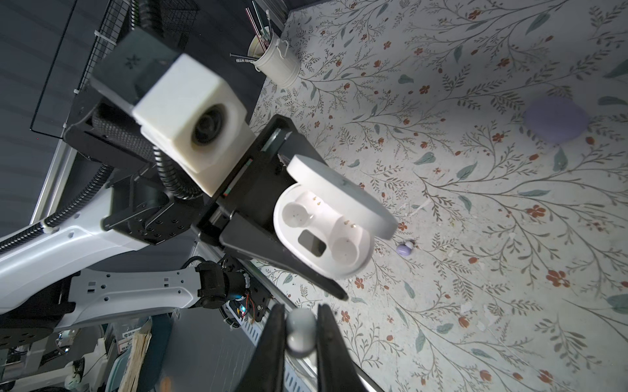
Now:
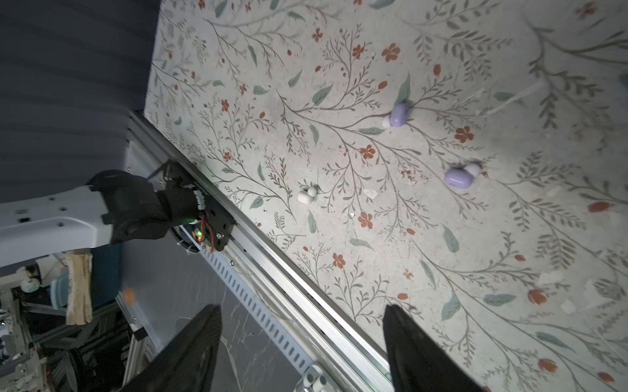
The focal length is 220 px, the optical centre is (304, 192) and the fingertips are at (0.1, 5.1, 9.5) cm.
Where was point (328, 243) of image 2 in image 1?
[337, 303]
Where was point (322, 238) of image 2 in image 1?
[333, 300]
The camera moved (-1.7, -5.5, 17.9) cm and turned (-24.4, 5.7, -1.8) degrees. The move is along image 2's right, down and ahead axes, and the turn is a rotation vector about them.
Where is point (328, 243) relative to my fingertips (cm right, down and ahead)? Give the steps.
Match in image 1: (337, 303)
Lens distortion: small, but non-square pixels can throw off triangulation
Depth by eye ≈ 28.7 cm
Right of the camera ≈ 3.1 cm
Down from the camera ≈ 6.1 cm
Offset = (right, down, depth) − fingertips = (3.1, 6.1, 28.7) − (0.1, 5.1, 9.5) = (3.0, 1.0, 19.2) cm
Would the fingertips close on that exact spot? no
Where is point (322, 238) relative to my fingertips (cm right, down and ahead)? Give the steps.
Match in image 1: (333, 300)
Lens distortion: small, but non-square pixels can throw off triangulation
Depth by eye ≈ 29.2 cm
Right of the camera ≈ 2.3 cm
Down from the camera ≈ 5.6 cm
Offset = (right, down, depth) − fingertips = (2.3, 5.6, 29.2) − (0.1, 5.1, 9.5) = (2.2, 0.5, 19.7) cm
Would the fingertips close on that exact spot? no
